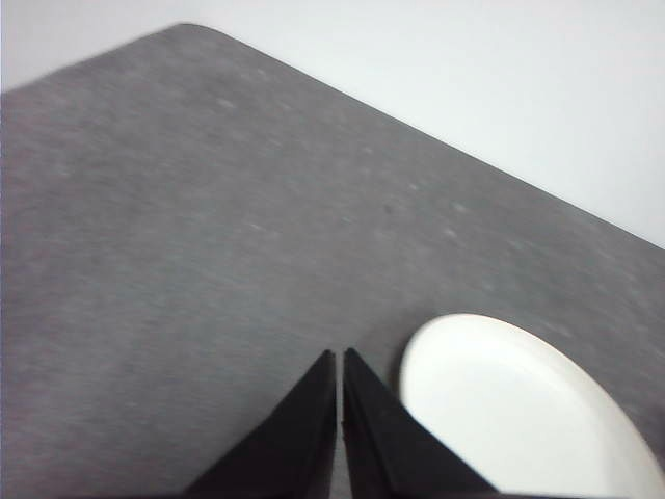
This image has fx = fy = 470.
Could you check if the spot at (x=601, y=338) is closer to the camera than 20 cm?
No.
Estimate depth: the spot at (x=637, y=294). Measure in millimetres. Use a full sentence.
In camera coordinates, the spot at (x=637, y=294) has a depth of 609 mm.
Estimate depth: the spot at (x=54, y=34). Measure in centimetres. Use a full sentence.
The spot at (x=54, y=34) sits 68.9 cm from the camera.
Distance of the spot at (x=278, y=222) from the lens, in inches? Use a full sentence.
The camera is separated from the spot at (x=278, y=222) by 15.8 in.
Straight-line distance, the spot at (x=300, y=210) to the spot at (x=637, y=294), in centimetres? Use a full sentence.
The vector from the spot at (x=300, y=210) to the spot at (x=637, y=294) has a length of 46.4 cm.
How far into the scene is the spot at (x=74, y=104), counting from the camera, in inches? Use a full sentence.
Measured from the camera, the spot at (x=74, y=104) is 15.9 in away.
